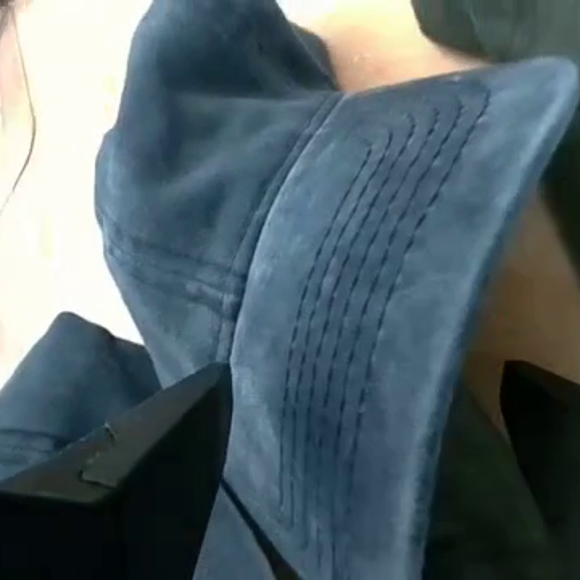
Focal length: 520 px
fingers to the denim hat seen at x=308, y=207 forward along the gripper's axis (centimeters)	3.6
Gripper-view vertical move to the denim hat seen at x=308, y=207	up
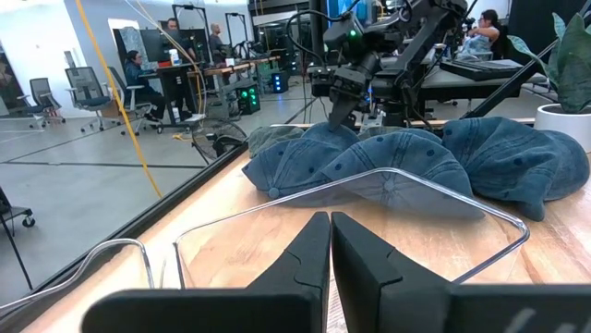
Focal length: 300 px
fingers to the denim hat seen at x=524, y=163 forward along the gripper's axis (centimeters)	27.6
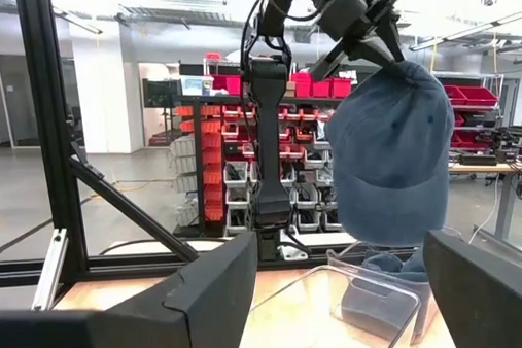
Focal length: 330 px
fingers to the denim hat seen at x=390, y=127 forward along the gripper's axis (centimeters)	33.2
